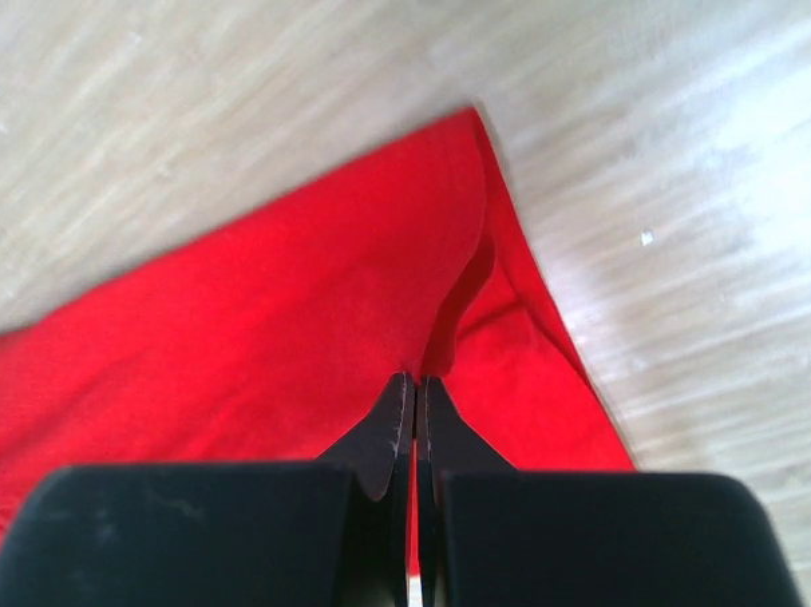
Input: Forward gap along the gripper's axis between gripper tips and the red cloth near column 265, row 336? Answer in inches. A rough figure will do.
Output: Still 3 inches.
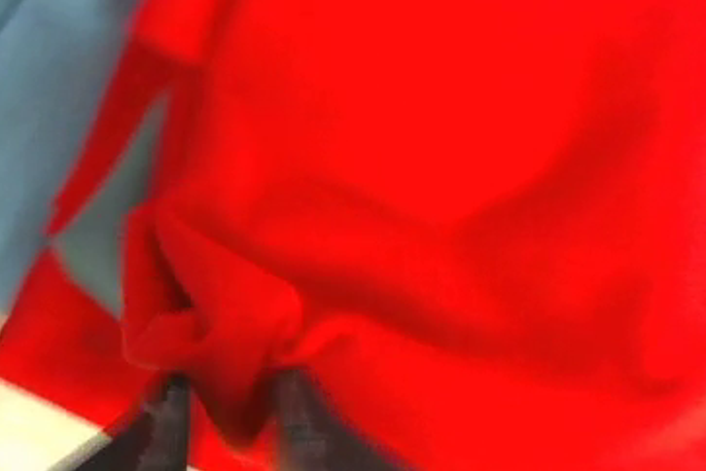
Input: Forward gap along the gripper's axis between gripper tips and the bright red t-shirt near column 508, row 102? Answer in inches. A rough figure will do.
Output: Still 3 inches.
